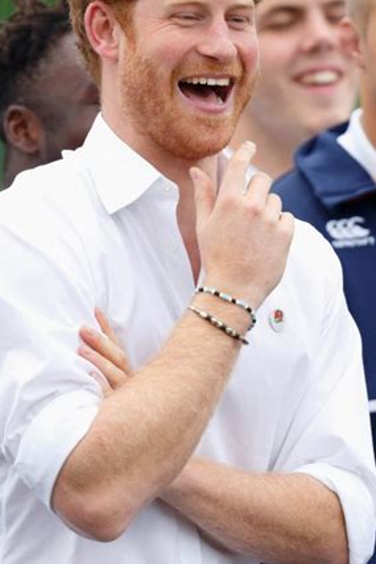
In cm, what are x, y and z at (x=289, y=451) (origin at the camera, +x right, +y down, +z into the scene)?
(18, 29, 684)

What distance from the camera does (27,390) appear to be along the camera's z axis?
19.7ft

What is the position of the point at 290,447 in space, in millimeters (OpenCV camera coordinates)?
(178, 287, 6851)

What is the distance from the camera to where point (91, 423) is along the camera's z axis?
19.2ft

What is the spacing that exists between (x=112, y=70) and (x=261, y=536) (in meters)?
0.87

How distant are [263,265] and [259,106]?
5.81 metres

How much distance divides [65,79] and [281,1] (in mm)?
2710

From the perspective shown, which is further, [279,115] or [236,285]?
[279,115]

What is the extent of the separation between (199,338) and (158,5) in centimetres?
74

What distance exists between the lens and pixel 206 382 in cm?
596

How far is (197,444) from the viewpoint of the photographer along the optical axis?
6.01 meters

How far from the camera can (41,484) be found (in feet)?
19.3

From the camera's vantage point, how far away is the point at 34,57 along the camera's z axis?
986cm

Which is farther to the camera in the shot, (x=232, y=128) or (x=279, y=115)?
(x=279, y=115)

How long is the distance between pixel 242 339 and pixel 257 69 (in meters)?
0.84

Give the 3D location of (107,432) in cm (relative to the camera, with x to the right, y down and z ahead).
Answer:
(-12, 22, 581)

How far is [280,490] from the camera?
21.4 ft

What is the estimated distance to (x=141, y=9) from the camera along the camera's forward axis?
6.59 metres

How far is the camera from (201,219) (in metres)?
6.42

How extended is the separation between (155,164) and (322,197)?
2.18m
